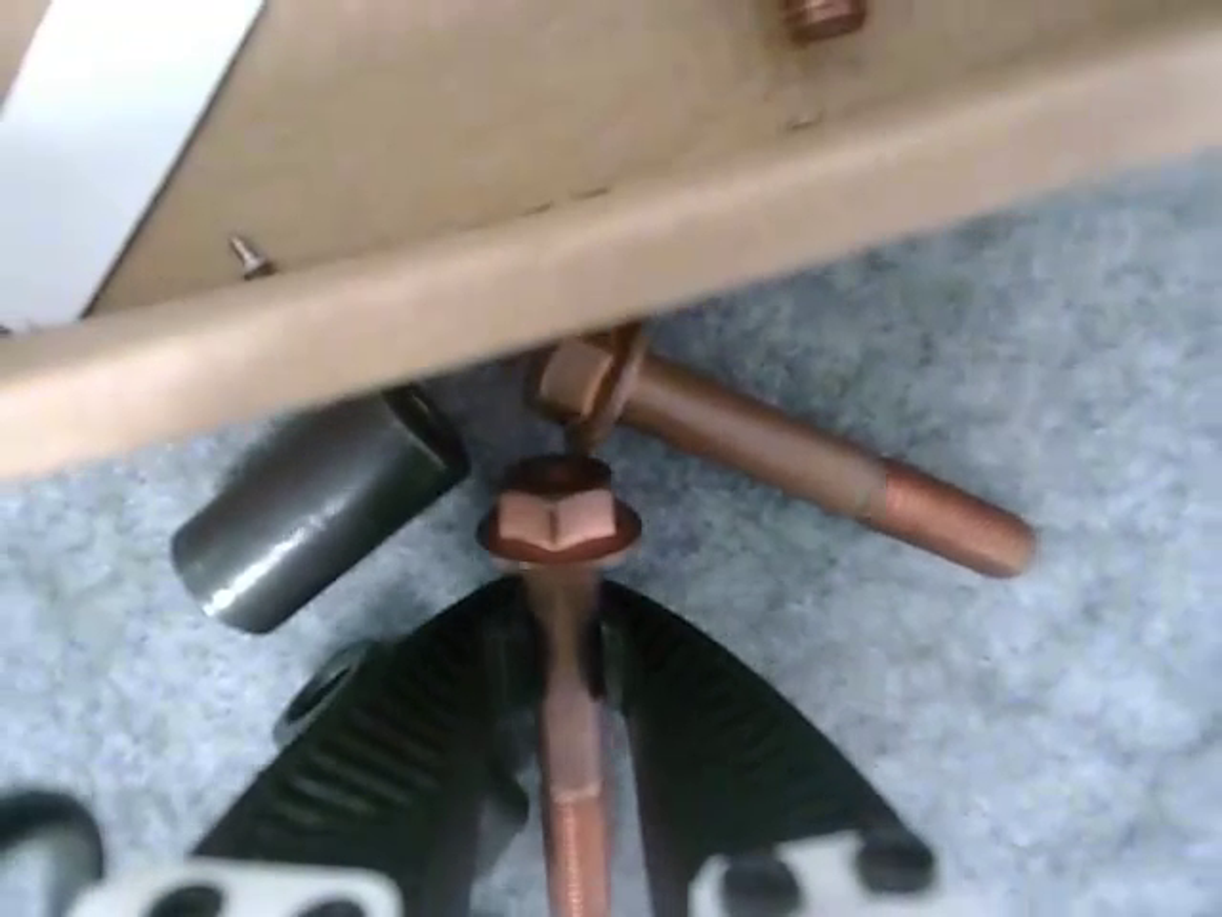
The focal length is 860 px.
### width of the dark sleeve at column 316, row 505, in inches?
0.7 in

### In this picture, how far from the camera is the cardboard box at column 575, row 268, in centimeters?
4.5 cm

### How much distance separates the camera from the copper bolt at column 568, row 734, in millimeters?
115 mm

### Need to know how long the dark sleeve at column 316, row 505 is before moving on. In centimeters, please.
3.7 cm

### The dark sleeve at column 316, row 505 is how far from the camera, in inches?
4.0 in

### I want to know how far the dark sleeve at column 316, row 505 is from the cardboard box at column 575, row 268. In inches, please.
2.7 in

